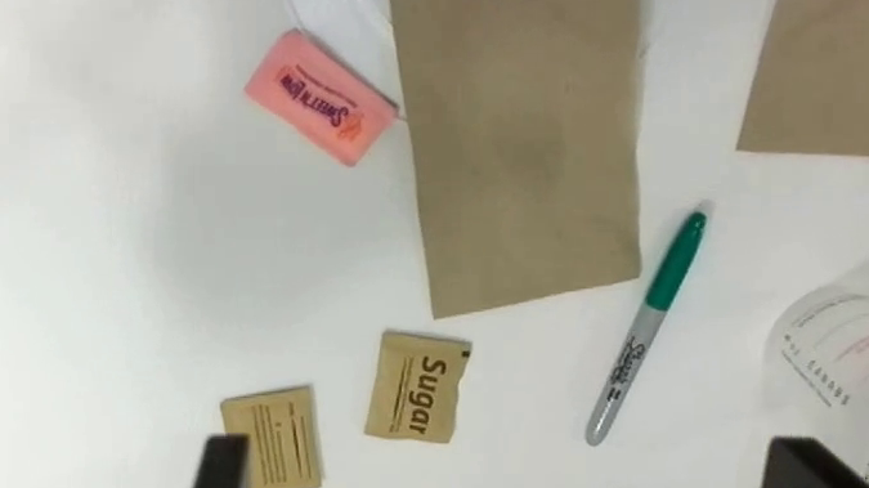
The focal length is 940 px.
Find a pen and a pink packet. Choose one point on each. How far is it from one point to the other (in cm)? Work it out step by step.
Pen: pixel (644, 330), depth: about 48.2 cm
Pink packet: pixel (319, 101), depth: about 42.1 cm
Difference in the image plane: about 19.3 cm
Depth difference = 48.2 - 42.1 = 6.1 cm
Straight-line distance = sqrt(difference in the image plane^2 + depth difference^2) = sqrt(19.3^2 + 6.1^2) = 20.2 cm
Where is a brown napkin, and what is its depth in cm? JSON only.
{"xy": [525, 128], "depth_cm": 43.1}
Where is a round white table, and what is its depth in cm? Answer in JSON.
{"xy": [74, 220], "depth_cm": 44.1}
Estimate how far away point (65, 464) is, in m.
0.51
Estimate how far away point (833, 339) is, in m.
0.45
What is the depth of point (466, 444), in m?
0.52
